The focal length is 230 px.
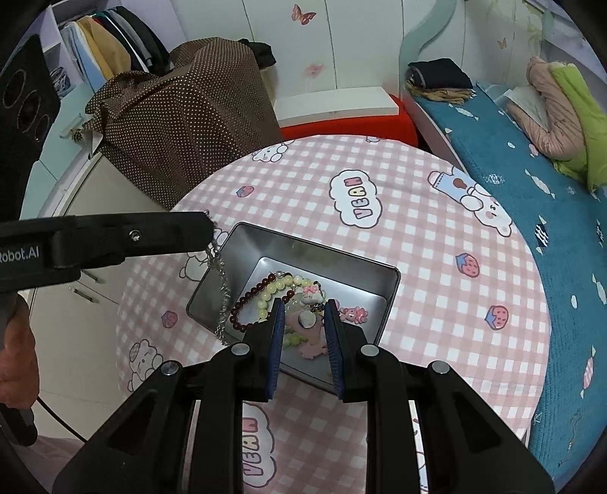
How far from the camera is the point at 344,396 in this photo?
64mm

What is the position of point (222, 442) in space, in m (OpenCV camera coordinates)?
(-0.019, 0.047, 0.039)

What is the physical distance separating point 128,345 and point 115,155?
744 millimetres

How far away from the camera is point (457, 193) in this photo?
249 mm

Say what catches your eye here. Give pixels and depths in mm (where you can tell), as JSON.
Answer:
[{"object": "teal cover", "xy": [531, 190]}, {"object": "pale green bead bracelet", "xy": [275, 287]}, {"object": "brown dotted cloth", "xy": [182, 110], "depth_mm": 494}, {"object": "silver metal tray", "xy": [387, 289], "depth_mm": 190}, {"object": "pink checked round table", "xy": [417, 236], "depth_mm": 234}, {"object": "dark red bead bracelet", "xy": [240, 305]}]

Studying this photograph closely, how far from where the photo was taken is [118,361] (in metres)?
0.218

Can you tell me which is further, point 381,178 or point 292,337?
point 381,178

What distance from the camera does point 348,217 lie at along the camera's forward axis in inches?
10.37

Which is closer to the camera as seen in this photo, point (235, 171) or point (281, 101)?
point (235, 171)

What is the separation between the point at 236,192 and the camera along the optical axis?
1.060 ft

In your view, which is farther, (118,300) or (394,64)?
(394,64)

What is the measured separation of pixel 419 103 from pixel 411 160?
933 millimetres

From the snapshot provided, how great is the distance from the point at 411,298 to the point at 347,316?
6.4 centimetres

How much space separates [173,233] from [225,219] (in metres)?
0.228

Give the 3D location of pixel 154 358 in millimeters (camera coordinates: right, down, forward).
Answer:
(-177, 132, 216)

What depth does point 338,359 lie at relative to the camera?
7.9 centimetres

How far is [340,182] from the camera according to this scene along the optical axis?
0.293m

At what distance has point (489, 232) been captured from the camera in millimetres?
214
